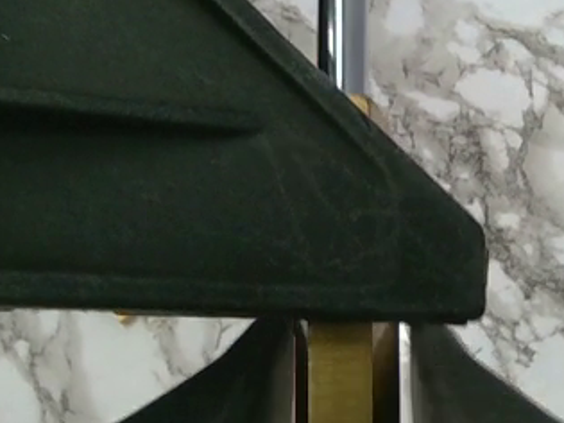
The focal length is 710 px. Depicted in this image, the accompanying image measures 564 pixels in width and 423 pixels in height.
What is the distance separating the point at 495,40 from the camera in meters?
0.50

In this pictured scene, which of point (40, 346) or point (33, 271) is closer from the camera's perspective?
point (33, 271)

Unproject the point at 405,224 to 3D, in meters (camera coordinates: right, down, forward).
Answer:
(0.015, 0.002, 0.086)

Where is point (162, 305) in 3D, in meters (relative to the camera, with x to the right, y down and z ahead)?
(-0.013, 0.011, 0.083)

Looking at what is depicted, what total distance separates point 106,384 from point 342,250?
41.0cm

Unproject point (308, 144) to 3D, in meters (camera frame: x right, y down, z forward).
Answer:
(0.004, -0.008, 0.088)

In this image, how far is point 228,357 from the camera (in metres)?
0.11

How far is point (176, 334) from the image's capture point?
466mm

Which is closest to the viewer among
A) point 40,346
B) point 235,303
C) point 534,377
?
point 235,303

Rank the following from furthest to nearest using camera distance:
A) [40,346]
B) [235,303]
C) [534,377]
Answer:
1. [40,346]
2. [534,377]
3. [235,303]

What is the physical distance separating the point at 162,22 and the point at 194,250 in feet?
0.10

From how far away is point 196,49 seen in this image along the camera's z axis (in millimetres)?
91

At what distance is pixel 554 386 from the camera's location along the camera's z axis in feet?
1.26

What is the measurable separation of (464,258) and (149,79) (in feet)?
0.15

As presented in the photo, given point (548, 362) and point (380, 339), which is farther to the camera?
point (548, 362)

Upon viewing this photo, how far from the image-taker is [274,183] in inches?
3.45

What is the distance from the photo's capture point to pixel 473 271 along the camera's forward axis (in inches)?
3.33

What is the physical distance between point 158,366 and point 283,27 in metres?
0.27

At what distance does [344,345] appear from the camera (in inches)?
3.70

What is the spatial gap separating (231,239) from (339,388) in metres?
0.03

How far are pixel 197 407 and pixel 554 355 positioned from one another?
34.9cm

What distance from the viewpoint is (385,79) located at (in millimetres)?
511
